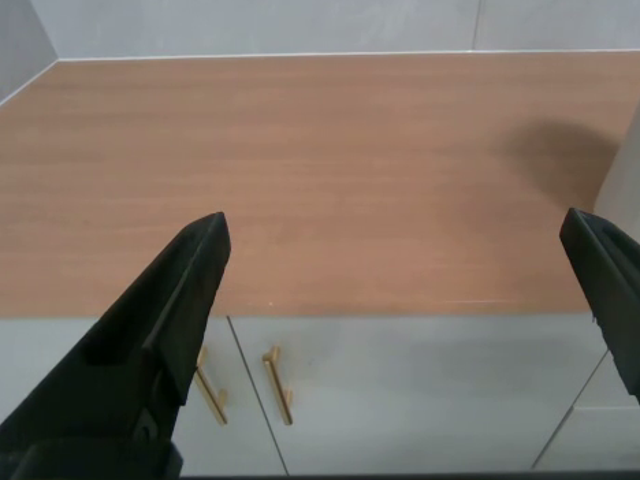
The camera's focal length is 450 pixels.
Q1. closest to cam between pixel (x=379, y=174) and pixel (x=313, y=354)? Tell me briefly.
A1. Between pixel (x=379, y=174) and pixel (x=313, y=354), the one more in the foreground is pixel (x=313, y=354).

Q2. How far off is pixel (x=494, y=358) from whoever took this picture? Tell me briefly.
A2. Pixel (x=494, y=358) has a depth from the camera of 47.4 cm.

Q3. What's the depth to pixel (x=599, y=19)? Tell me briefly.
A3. In camera coordinates, pixel (x=599, y=19) has a depth of 77.0 cm.

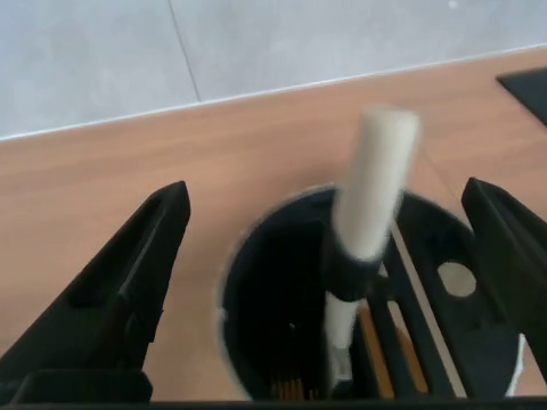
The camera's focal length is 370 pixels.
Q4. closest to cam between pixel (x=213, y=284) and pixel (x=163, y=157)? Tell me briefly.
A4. Between pixel (x=213, y=284) and pixel (x=163, y=157), the one more in the foreground is pixel (x=213, y=284).

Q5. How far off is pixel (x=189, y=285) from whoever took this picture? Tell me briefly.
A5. Pixel (x=189, y=285) has a depth from the camera of 42.7 cm.

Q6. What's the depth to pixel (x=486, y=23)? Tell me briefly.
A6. In camera coordinates, pixel (x=486, y=23) has a depth of 67.4 cm.

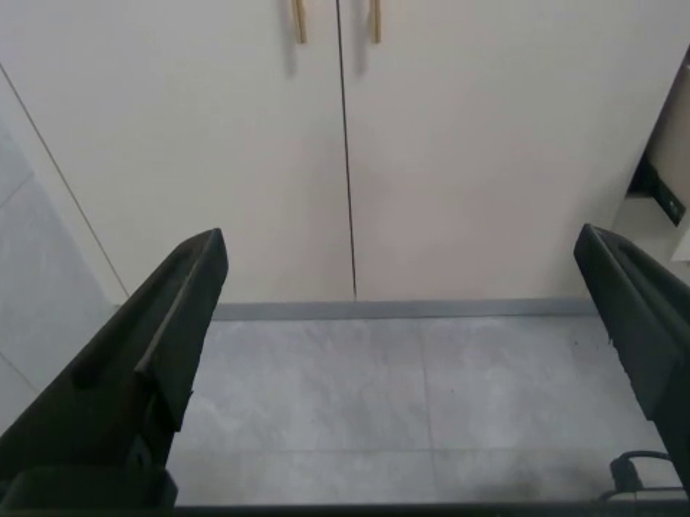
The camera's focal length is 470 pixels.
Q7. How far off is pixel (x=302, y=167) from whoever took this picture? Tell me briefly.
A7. Pixel (x=302, y=167) has a depth from the camera of 67.6 cm.

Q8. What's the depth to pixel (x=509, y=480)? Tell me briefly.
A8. In camera coordinates, pixel (x=509, y=480) has a depth of 74.6 cm.

